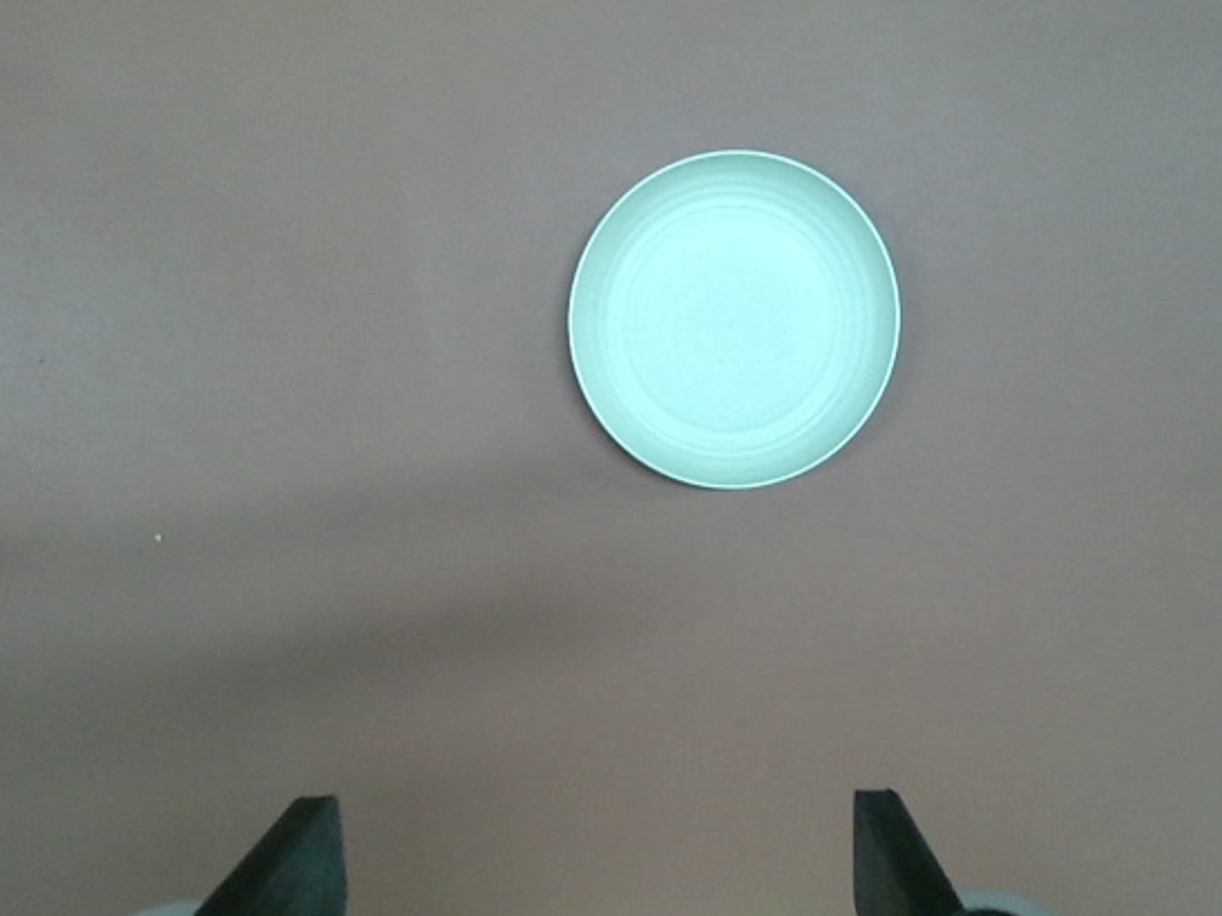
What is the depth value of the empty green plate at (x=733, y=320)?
roughly 59.6 cm
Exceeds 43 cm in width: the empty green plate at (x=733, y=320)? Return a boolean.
false
